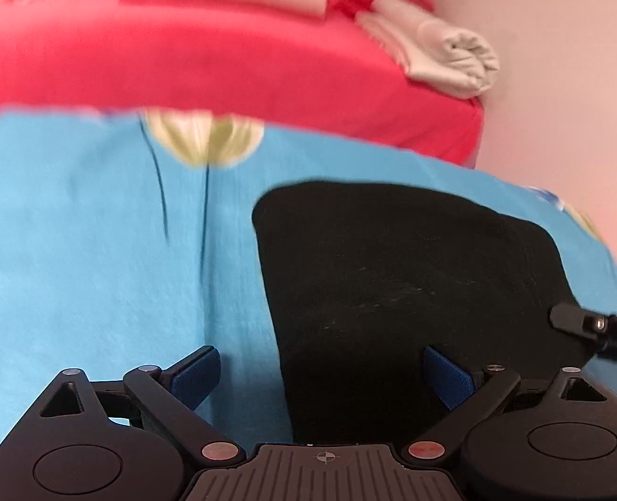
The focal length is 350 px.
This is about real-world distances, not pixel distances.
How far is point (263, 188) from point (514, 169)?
0.780 meters

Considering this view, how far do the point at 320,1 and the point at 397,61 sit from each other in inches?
9.41

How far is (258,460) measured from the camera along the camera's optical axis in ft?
0.188

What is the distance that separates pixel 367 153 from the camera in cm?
32.1

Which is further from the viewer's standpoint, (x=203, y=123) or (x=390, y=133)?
(x=390, y=133)

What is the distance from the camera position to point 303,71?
25.37 inches

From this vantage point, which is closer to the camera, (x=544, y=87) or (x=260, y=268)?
(x=260, y=268)

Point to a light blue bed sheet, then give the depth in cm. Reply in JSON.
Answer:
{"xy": [74, 251], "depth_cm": 16.8}

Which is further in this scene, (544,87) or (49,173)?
(544,87)

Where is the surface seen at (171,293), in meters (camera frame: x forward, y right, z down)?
(0.177, -0.073, 0.022)

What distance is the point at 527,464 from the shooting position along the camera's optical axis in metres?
0.044

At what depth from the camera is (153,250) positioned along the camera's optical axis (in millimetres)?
188

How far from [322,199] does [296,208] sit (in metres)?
0.018

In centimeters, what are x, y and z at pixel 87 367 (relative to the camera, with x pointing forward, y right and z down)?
(13.7, -10.7, 5.5)

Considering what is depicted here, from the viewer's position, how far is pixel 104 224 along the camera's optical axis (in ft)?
0.607

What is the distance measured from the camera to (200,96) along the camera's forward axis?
2.039 feet

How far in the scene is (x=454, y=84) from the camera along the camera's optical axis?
2.340 ft

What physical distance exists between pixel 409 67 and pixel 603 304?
62.1 centimetres
